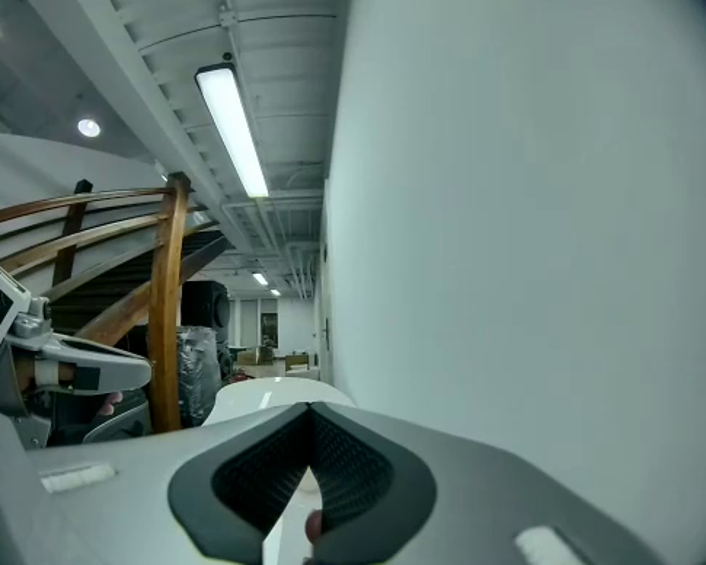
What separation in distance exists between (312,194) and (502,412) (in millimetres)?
2034

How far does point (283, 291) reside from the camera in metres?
4.143

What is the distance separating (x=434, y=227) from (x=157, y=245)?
5.353 feet

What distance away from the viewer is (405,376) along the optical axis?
1.301ft

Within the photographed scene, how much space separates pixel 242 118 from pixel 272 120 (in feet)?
1.463

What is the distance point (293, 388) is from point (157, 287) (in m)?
1.141

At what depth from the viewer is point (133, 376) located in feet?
0.383

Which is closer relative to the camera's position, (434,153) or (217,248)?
(434,153)

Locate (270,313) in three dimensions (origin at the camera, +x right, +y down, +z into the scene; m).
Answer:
(-1.732, 0.653, 4.387)

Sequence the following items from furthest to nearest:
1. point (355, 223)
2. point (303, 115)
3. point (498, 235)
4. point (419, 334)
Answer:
point (303, 115) > point (355, 223) > point (419, 334) > point (498, 235)

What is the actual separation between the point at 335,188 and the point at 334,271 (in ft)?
1.654

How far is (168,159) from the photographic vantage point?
1.161 meters

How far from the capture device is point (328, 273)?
198.5 cm

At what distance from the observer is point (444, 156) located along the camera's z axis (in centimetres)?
26.6

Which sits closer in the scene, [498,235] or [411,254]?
[498,235]

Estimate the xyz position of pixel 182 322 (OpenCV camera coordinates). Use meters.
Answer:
(-2.051, 0.469, 2.171)

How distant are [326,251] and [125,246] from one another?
2631 millimetres

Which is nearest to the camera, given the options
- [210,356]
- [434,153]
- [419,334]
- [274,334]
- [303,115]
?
[434,153]

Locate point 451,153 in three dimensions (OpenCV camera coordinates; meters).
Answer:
(0.125, -0.157, 0.251)

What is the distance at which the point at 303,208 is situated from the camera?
214.3 cm

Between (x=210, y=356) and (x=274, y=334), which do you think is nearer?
(x=210, y=356)

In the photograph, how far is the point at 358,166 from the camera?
2.245 ft

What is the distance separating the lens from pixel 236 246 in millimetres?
2852
